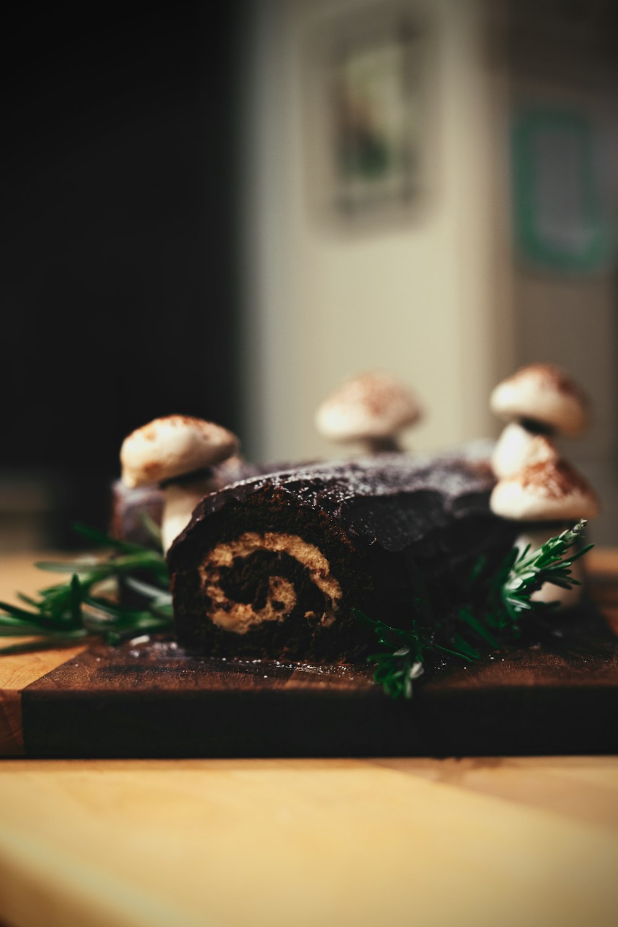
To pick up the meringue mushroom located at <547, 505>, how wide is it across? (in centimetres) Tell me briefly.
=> About 4.9 centimetres across.
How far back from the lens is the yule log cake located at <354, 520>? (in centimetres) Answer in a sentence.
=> The yule log cake located at <354, 520> sits about 58.4 centimetres away.
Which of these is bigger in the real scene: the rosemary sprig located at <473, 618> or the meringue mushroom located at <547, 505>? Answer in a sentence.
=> The rosemary sprig is physically larger.
